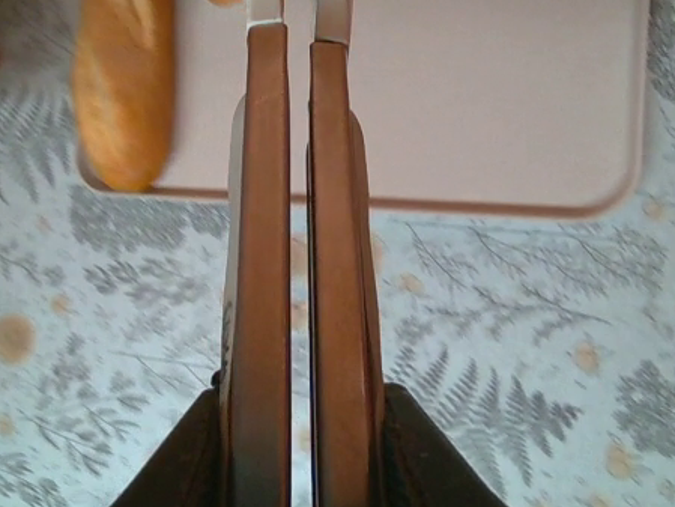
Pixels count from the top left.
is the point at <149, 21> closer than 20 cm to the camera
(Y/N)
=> N
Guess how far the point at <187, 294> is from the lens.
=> 41.3 cm, roughly.
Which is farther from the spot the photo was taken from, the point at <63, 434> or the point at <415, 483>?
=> Farther: the point at <63, 434>
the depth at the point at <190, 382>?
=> 41.1 cm from the camera.
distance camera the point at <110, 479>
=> 42.4 cm or so.
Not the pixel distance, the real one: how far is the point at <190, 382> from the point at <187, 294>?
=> Looks like 6.2 cm.
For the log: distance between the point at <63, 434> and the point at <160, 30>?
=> Roughly 30.7 cm in a straight line.
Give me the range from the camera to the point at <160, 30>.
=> Roughly 38.7 cm from the viewpoint.
